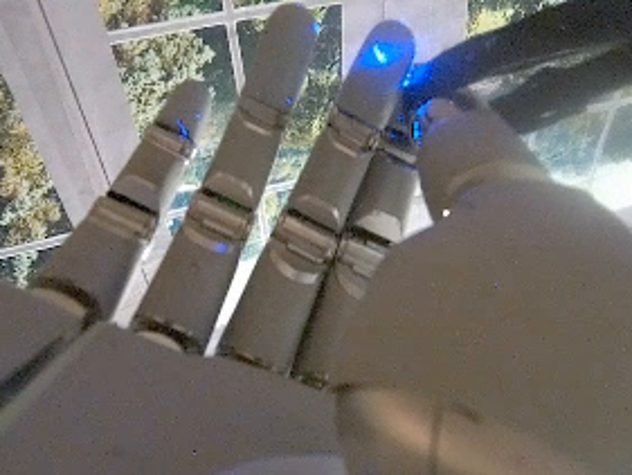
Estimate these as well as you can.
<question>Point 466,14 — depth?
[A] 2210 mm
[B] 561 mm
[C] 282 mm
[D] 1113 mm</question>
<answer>B</answer>
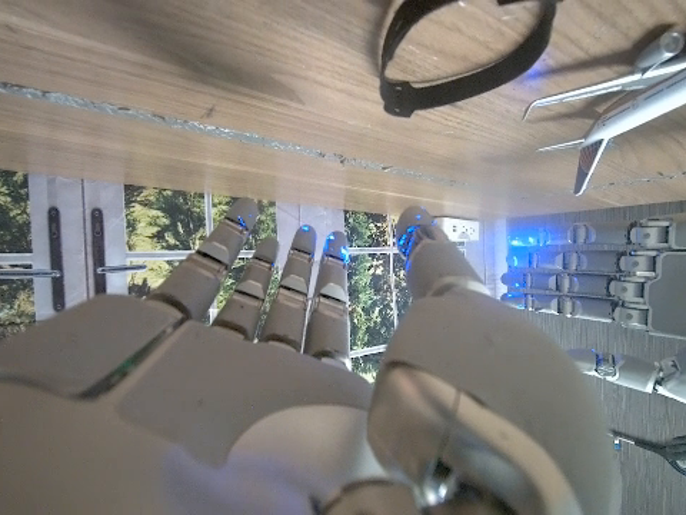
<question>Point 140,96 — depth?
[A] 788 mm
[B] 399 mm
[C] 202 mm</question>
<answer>C</answer>
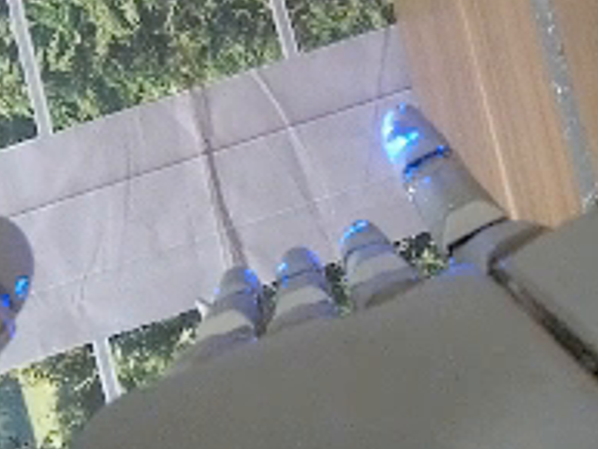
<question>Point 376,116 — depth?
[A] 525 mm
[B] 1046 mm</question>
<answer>A</answer>
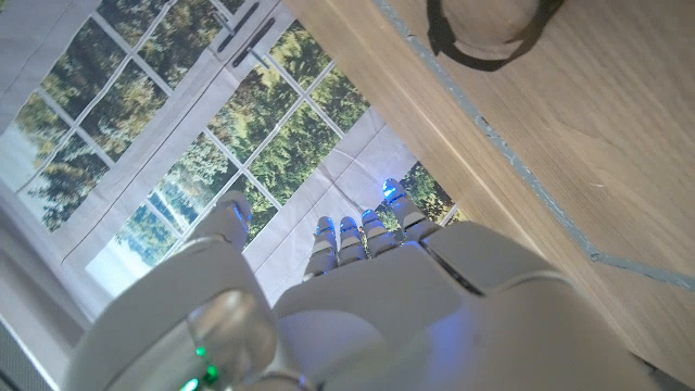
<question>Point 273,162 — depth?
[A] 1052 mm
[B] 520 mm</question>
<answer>B</answer>
